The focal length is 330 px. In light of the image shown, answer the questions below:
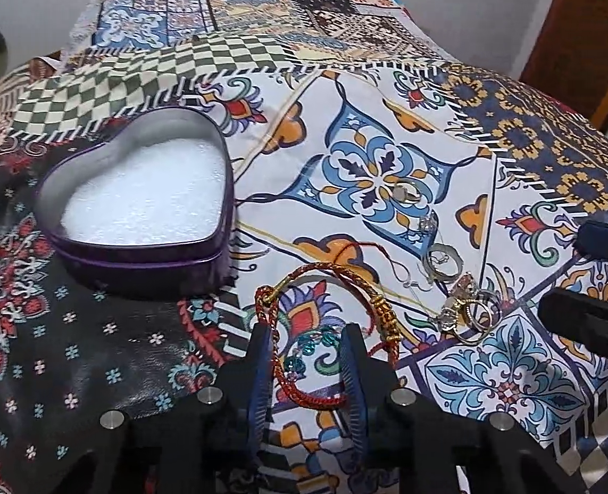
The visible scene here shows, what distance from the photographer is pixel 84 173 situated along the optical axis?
0.449ft

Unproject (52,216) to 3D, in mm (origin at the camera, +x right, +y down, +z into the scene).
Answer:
(-115, -15, 117)

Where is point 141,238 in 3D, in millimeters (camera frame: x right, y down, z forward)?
(-66, -4, 122)

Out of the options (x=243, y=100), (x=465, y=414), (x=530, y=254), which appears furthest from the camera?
(x=243, y=100)

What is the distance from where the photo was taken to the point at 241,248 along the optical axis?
152 millimetres

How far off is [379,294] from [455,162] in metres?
0.12

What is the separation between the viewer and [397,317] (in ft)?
0.45

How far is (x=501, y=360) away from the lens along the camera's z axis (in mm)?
120

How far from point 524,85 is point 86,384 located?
423mm

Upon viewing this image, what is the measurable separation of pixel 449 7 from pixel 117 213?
196.5cm

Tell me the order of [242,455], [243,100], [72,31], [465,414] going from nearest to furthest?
[242,455] → [465,414] → [243,100] → [72,31]

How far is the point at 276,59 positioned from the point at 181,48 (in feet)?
0.31

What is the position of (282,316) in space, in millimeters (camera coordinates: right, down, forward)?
(-9, 29, 134)

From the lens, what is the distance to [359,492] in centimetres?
8.7

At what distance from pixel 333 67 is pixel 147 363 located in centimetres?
22.7

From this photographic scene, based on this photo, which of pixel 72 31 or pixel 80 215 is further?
pixel 72 31

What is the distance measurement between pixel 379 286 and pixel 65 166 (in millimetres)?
164

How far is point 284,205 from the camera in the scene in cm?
17.0

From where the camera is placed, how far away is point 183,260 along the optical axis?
0.12 metres

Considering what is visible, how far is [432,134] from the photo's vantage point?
21.3cm

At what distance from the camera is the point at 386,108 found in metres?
0.21

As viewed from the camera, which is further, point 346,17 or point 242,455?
point 346,17

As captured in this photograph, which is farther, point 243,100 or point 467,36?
point 467,36
